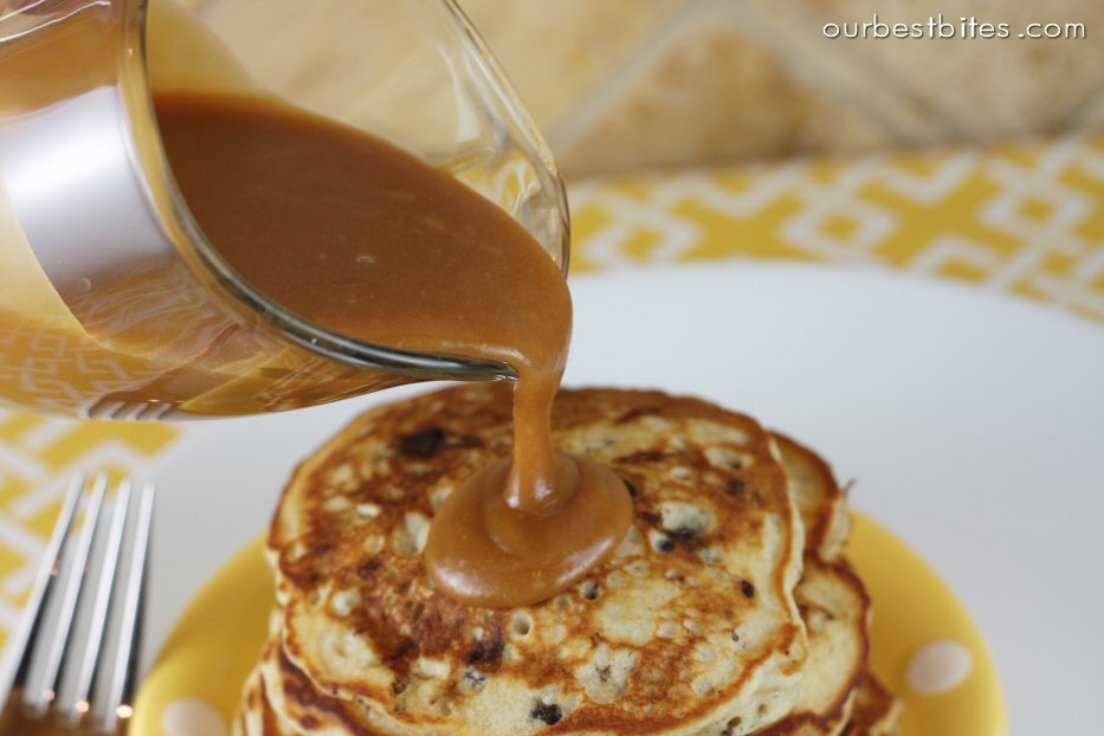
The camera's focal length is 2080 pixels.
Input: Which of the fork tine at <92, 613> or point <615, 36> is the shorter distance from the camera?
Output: Should be the fork tine at <92, 613>.
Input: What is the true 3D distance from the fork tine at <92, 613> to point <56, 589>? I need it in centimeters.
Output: Close to 1.1 centimeters.
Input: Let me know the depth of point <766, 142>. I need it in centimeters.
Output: About 52.8 centimeters from the camera.
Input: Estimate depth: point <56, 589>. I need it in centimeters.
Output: Approximately 37.8 centimeters.
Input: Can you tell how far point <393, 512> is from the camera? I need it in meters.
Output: It's 0.341 meters away.
